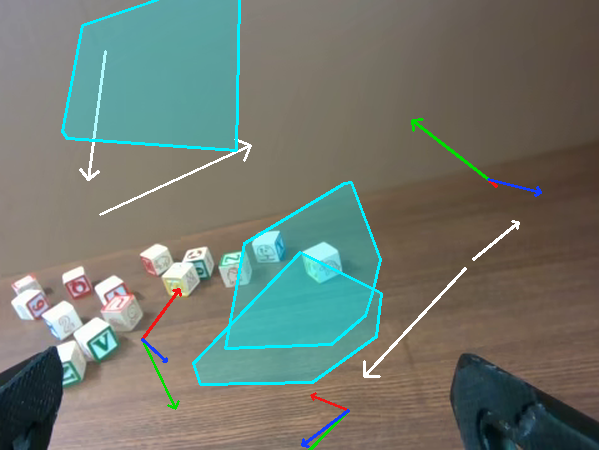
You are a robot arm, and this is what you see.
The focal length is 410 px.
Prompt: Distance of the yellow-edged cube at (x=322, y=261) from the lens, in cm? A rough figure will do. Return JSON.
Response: {"result_cm": 44}

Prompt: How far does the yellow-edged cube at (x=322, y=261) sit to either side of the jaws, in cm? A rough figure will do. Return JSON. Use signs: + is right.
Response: {"right_cm": 7}

